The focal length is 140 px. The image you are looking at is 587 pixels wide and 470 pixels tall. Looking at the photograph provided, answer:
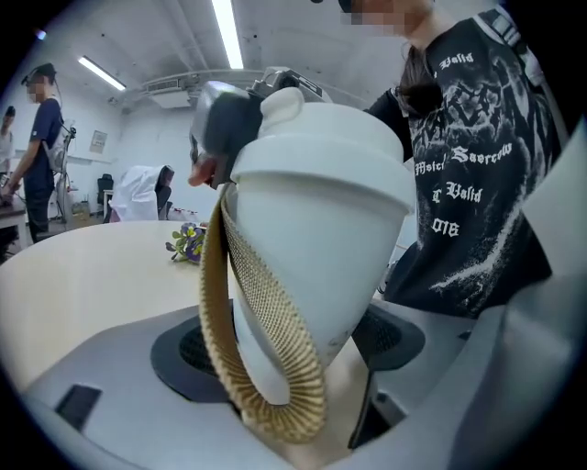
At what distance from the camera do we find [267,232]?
6.3 cm

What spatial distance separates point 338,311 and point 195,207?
338.9 centimetres

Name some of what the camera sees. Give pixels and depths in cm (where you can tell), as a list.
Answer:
- white cup [316,249]: 5.8 cm
- lid [321,139]
- tan woven band [267,322]

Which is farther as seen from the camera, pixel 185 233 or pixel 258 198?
pixel 185 233

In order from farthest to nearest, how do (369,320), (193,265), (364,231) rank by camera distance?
(193,265), (369,320), (364,231)

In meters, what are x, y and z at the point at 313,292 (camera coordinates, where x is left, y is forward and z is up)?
(-0.009, 0.062, -0.028)

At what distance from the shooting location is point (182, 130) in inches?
87.98

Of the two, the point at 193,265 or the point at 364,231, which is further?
the point at 193,265

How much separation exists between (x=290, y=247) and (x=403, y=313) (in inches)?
3.43

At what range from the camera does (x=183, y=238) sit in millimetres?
289

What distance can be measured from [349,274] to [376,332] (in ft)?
0.203

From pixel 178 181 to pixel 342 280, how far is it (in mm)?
3701

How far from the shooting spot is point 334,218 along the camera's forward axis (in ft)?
0.147

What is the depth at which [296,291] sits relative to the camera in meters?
0.063

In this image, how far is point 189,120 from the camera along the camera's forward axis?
2.220 metres

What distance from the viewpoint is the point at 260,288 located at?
64 millimetres

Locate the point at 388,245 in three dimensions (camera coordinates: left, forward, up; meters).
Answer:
(-0.051, 0.066, -0.006)

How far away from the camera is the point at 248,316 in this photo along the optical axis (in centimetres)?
7.9
